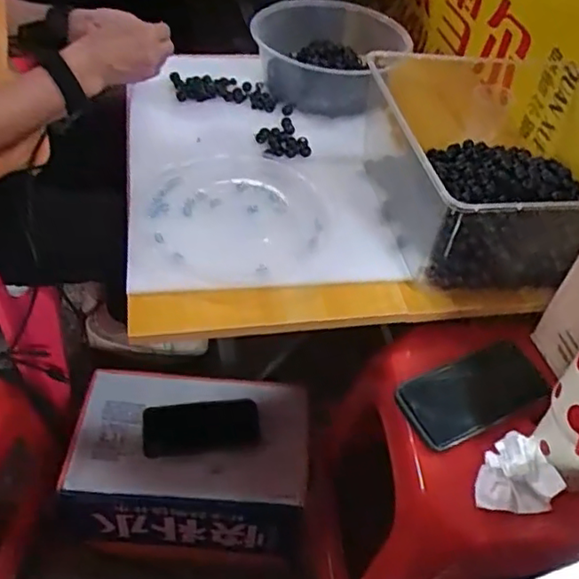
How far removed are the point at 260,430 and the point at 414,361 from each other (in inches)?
11.60

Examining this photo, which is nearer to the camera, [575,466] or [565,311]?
[575,466]

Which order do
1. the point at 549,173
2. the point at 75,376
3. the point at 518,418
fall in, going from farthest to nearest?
the point at 75,376, the point at 549,173, the point at 518,418

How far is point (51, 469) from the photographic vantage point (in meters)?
0.884

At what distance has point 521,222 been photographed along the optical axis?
27.96 inches

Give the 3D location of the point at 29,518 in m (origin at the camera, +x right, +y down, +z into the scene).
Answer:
(-0.378, 0.333, 0.896)

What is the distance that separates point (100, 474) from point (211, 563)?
23.7cm

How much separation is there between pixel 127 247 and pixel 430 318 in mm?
341

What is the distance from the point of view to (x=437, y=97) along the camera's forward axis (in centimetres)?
92.4

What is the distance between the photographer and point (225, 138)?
2.685 feet

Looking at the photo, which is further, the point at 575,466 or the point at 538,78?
the point at 538,78

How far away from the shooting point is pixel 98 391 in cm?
88.2

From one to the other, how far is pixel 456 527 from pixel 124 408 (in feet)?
1.629

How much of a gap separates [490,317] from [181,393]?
457mm

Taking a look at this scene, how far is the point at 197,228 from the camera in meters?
0.712

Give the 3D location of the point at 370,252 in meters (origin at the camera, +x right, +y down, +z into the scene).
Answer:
(0.091, -0.041, 0.686)

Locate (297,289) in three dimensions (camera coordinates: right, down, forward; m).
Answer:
(0.008, 0.000, 0.675)

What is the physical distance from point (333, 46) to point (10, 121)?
0.536 metres

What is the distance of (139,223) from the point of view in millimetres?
694

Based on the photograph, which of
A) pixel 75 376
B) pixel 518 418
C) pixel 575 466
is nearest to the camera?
pixel 575 466

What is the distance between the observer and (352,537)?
35.28 inches

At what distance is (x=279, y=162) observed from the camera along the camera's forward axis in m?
0.806

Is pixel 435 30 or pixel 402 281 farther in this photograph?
pixel 435 30
